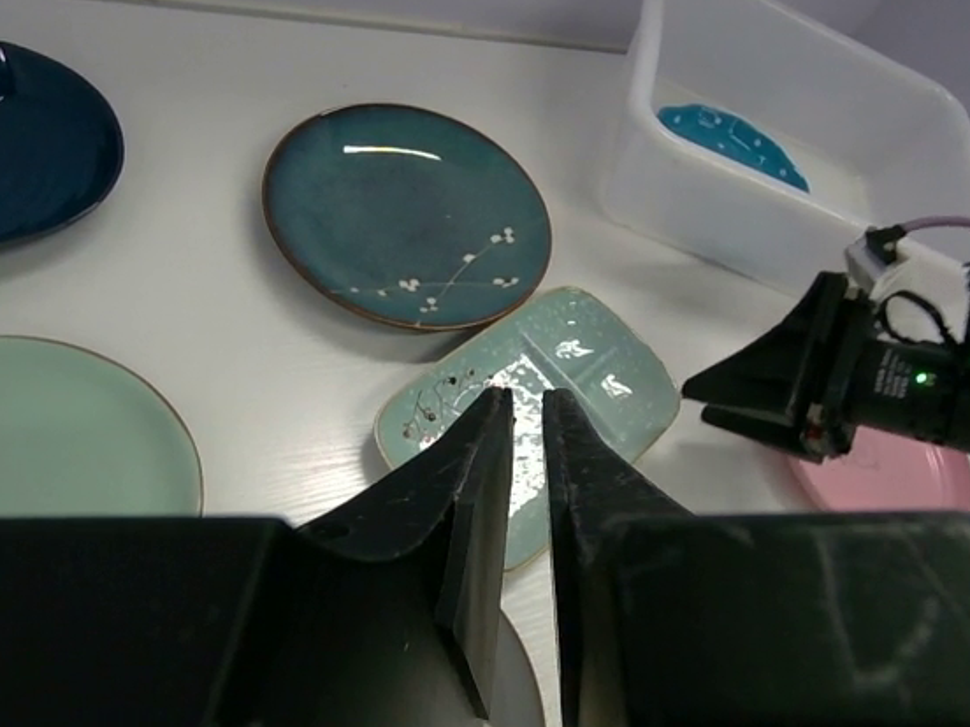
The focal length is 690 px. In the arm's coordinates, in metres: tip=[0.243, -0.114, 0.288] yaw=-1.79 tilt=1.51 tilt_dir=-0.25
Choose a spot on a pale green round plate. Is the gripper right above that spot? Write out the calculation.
Pale green round plate: at (83, 441)
Where the gripper would land: (350, 637)
Offset right in the image ≈ -0.153 m
Offset up in the image ≈ 0.084 m
Image right, in the arm's axes = (cos(yaw), sin(yaw)) = (cos(-1.79), sin(-1.79)) = (-0.217, -0.976)
Image up, in the arm's axes = (-sin(yaw), cos(yaw)) = (0.976, -0.217)
Move = offset right × image right + offset up × image up = -0.153 × (-0.217, -0.976) + 0.084 × (0.976, -0.217) = (0.115, 0.131) m
Goal = tip + move = (0.243, -0.114) + (0.115, 0.131) = (0.358, 0.017) m
Length of the move = √(0.115² + 0.131²) = 0.174 m
Lined up (within 0.02 m)? 0.174 ≥ 0.02, so no
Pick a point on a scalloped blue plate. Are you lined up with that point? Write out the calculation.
Scalloped blue plate: at (399, 209)
Where the gripper would land: (350, 637)
Offset right in the image ≈ -0.012 m (measured in the arm's xy plane; from this camera angle, the point appears right of the landing spot)
Offset up in the image ≈ 0.297 m
Image right, in the arm's axes = (cos(yaw), sin(yaw)) = (cos(-1.79), sin(-1.79)) = (-0.217, -0.976)
Image up, in the arm's axes = (-sin(yaw), cos(yaw)) = (0.976, -0.217)
Move = offset right × image right + offset up × image up = -0.012 × (-0.217, -0.976) + 0.297 × (0.976, -0.217) = (0.292, -0.053) m
Goal = tip + move = (0.243, -0.114) + (0.292, -0.053) = (0.535, -0.167) m
Length of the move = √(0.292² + (-0.053)²) = 0.297 m
Lined up (within 0.02 m)? 0.297 ≥ 0.02, so no
